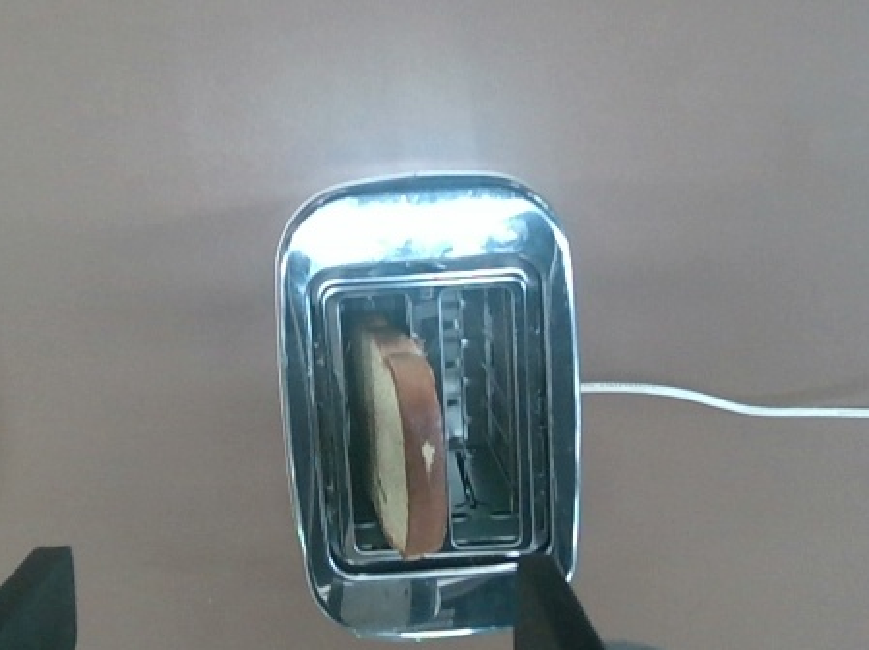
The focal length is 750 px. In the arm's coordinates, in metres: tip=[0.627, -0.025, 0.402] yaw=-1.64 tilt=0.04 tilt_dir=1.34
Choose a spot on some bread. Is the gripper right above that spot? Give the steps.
Bread: at (397, 389)
Spot straight below the gripper: (345, 363)
Gap right in the picture ~ 0.025 m
Gap up in the picture ~ -0.003 m
Picture right, in the arm's axes = (cos(yaw), sin(yaw)) = (cos(-1.64), sin(-1.64)) = (-0.069, -0.998)
Picture up, in the arm's axes = (-sin(yaw), cos(yaw)) = (0.998, -0.069)
Move = gap right * picture right + gap up * picture up = 0.025 * (-0.069, -0.998) + (-0.003) * (0.998, -0.069) = (-0.005, -0.025) m
Target = tip + move = (0.627, -0.025) + (-0.005, -0.025) = (0.622, -0.050) m
Length of the move = sqrt((-0.005)**2 + (-0.025)**2) = 0.025 m
Lined up (within 0.02 m)? 0.025 >= 0.02, so no
